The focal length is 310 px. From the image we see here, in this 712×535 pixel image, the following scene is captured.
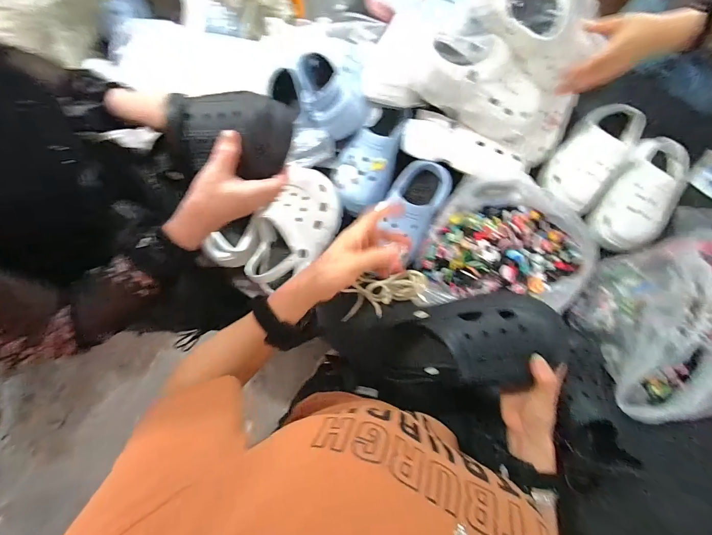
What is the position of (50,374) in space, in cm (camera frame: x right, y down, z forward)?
(-128.8, 44.9, 129.3)

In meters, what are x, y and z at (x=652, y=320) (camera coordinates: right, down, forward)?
(0.515, 0.092, 0.533)

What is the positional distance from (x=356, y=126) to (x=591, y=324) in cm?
58.2

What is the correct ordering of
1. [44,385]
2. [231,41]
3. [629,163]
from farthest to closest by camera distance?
[44,385] → [231,41] → [629,163]

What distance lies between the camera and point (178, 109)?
38.1 cm

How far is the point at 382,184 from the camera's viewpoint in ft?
1.938

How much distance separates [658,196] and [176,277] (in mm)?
965

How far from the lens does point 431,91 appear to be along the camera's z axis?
56.2 centimetres

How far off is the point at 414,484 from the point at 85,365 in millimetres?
1680

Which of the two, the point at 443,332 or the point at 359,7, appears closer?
the point at 443,332

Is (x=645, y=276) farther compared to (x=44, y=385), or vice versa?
(x=44, y=385)

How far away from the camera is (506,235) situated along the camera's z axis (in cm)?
57.0

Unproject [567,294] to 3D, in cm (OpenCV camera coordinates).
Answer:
(37.7, 4.8, 54.6)

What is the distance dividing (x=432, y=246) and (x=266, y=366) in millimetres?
977

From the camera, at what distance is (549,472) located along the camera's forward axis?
363 millimetres

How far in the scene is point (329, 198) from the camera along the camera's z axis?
57.1 centimetres

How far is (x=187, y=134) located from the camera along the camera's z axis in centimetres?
38.9

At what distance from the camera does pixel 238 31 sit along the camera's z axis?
0.783 m

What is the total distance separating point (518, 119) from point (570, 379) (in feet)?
1.502

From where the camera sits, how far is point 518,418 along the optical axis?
38.6 cm

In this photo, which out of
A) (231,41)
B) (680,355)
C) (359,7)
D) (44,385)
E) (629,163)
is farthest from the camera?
(44,385)

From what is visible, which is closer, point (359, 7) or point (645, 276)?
point (645, 276)

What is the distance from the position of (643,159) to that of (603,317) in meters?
0.344
